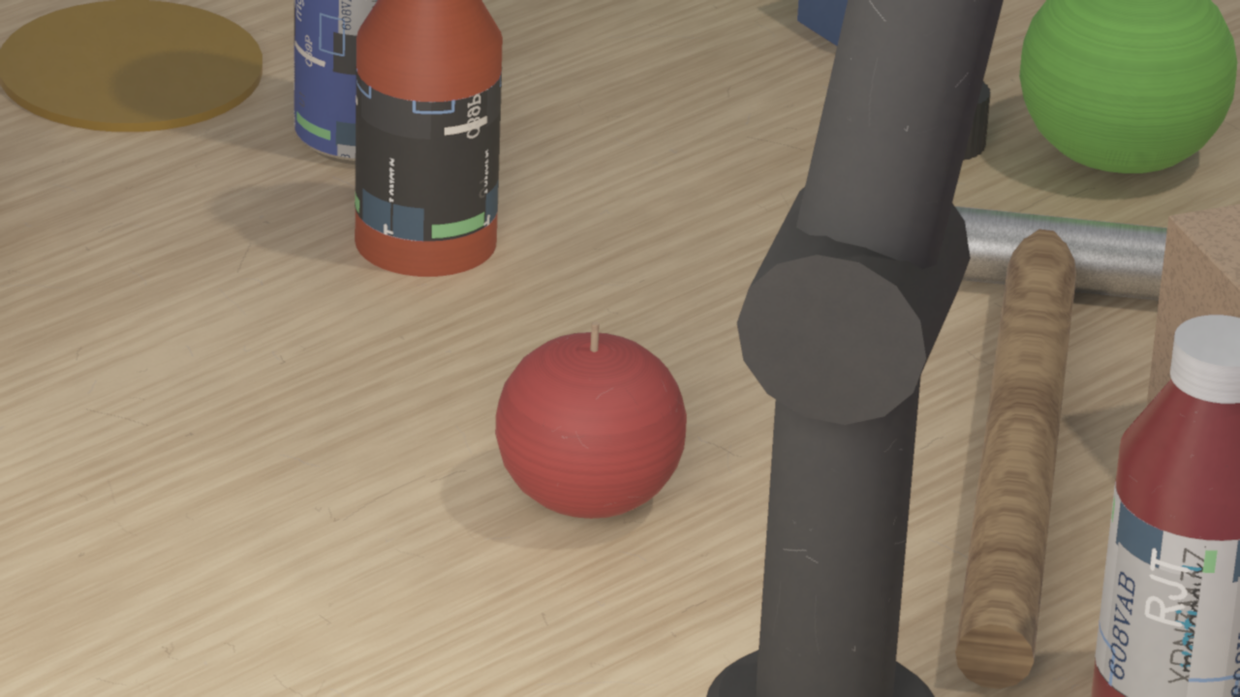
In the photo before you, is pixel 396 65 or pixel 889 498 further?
pixel 396 65

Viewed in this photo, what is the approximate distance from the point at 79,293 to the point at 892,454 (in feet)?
1.39

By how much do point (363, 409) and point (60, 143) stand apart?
0.724 ft

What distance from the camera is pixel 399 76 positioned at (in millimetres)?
1604

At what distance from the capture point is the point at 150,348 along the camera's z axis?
1595mm

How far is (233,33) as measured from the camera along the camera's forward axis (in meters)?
1.79

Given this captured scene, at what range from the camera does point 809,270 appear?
4.137 feet

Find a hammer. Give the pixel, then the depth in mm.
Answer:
[1031,411], 1534 mm

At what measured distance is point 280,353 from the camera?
5.234 feet

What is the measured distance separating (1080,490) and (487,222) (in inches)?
9.86

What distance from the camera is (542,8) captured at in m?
1.83

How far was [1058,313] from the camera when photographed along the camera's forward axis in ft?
5.23

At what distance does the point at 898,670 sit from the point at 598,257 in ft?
1.05

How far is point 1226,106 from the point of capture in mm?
1710

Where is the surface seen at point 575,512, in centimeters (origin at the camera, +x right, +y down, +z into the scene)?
(-1.5, 5.4, 149.6)

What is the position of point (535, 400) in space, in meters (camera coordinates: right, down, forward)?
(-0.028, 0.017, 1.484)

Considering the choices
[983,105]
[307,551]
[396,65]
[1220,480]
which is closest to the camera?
[1220,480]

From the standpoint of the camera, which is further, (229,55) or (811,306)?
(229,55)
